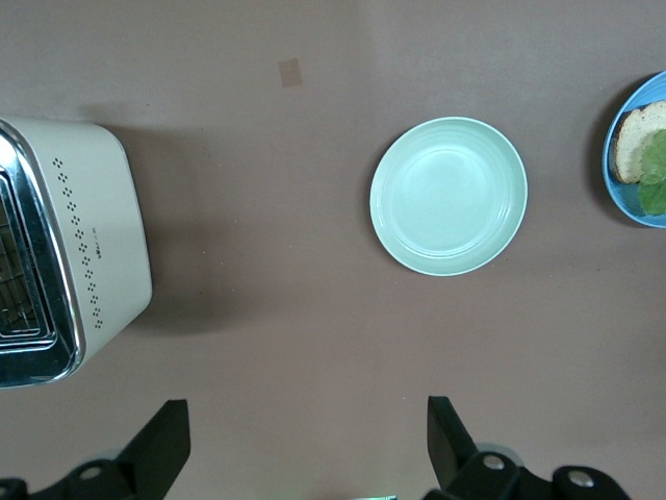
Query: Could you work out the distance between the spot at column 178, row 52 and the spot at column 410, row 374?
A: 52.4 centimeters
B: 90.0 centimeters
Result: A
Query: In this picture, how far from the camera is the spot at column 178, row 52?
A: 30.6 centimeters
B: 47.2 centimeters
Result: B
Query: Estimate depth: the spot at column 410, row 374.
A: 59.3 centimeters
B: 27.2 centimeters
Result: A
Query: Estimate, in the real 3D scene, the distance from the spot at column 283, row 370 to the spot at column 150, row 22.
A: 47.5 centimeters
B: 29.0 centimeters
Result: A
